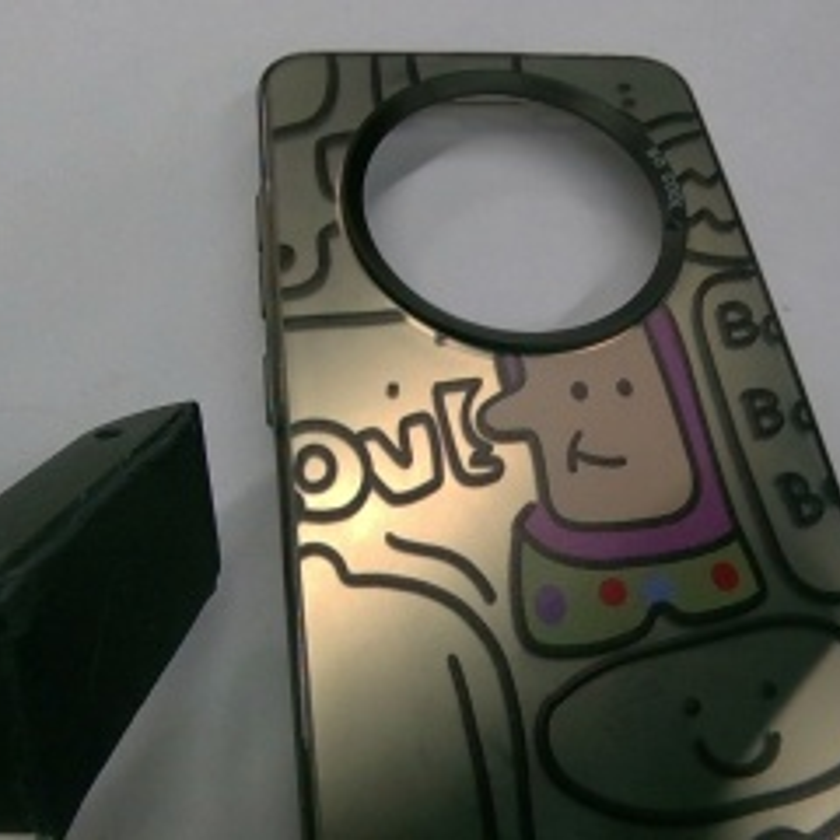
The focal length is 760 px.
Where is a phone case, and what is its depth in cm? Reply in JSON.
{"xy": [593, 656], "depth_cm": 9.5}
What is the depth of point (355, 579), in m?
0.10
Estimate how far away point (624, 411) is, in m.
0.11
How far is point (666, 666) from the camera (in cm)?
9.6
